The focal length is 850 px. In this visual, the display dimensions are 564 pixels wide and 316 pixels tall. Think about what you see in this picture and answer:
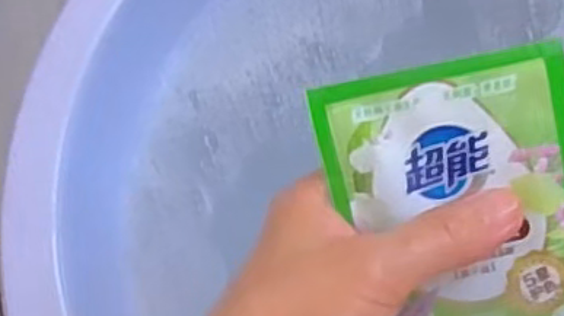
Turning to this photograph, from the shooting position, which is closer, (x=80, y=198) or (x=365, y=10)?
(x=80, y=198)

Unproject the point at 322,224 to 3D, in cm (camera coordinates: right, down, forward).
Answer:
(1.2, 2.0, 25.7)

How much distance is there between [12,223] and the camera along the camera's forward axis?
0.40 metres

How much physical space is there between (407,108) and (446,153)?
0.061 feet

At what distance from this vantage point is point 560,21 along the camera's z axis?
46.3 cm

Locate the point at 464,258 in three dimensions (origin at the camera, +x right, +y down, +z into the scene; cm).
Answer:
(5.3, 2.9, 24.2)

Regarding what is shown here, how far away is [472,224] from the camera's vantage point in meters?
0.24

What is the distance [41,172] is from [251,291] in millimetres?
197

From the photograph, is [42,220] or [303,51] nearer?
[42,220]

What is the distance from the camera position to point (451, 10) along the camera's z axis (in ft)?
1.57

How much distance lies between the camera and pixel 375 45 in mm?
473

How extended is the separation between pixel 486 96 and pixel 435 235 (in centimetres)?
4.5

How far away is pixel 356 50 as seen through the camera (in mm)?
473

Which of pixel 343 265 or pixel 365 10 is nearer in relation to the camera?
pixel 343 265

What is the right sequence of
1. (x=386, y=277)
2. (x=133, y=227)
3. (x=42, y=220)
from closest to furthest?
1. (x=386, y=277)
2. (x=42, y=220)
3. (x=133, y=227)

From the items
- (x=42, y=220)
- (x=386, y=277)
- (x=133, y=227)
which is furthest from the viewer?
(x=133, y=227)

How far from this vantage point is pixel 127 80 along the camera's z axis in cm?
44.8

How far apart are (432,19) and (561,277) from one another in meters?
0.25

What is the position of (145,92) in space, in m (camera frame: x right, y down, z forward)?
(-0.072, -0.035, 0.460)

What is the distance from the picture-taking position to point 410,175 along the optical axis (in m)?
0.26

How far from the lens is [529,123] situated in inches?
9.83

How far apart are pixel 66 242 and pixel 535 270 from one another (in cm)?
22.4

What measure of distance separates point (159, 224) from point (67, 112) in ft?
0.25
